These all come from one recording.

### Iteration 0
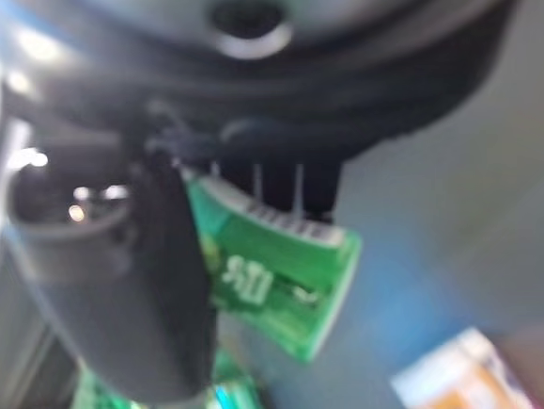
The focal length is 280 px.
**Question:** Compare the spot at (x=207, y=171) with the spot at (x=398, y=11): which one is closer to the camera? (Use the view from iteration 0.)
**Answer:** spot at (x=398, y=11)


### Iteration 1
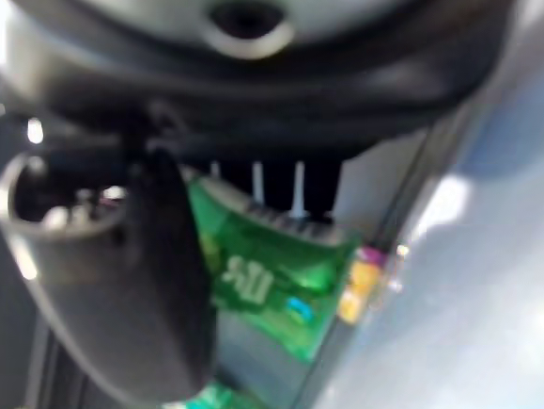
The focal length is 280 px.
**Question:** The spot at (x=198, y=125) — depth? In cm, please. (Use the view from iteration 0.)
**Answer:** 5.8

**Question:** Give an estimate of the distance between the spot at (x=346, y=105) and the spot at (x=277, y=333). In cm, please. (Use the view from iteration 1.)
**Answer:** 5.4

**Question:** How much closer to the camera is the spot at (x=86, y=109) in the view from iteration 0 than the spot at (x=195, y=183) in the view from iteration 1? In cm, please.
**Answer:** 2.1

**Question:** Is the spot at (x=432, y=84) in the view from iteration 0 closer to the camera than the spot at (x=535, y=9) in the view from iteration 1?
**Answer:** Yes

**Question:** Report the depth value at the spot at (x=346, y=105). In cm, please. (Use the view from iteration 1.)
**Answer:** 4.9

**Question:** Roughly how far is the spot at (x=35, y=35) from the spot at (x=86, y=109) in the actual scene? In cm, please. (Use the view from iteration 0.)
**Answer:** 1.1

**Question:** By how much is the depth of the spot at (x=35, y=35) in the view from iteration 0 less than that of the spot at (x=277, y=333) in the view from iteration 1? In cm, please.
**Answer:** 2.7

